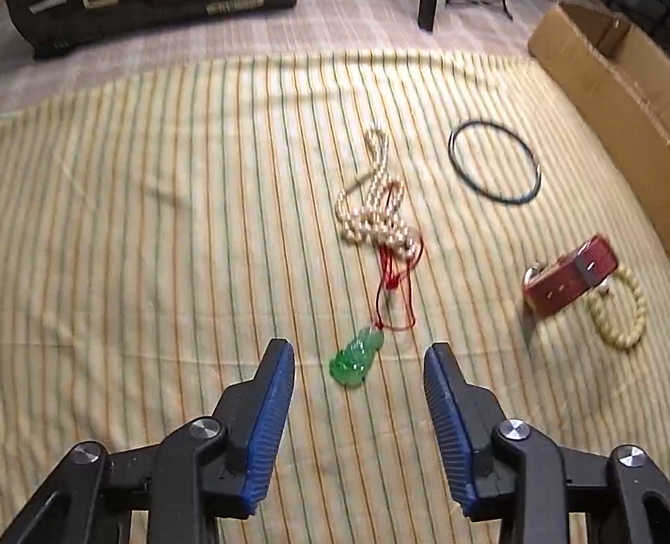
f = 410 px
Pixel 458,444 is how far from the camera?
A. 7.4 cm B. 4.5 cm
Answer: A. 7.4 cm
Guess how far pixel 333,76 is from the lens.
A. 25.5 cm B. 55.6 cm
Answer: A. 25.5 cm
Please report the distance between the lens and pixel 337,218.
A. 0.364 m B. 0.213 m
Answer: B. 0.213 m
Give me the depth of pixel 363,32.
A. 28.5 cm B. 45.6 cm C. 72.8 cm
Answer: A. 28.5 cm
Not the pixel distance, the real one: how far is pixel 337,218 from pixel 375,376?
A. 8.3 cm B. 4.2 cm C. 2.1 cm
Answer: A. 8.3 cm
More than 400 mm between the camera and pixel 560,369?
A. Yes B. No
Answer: B. No
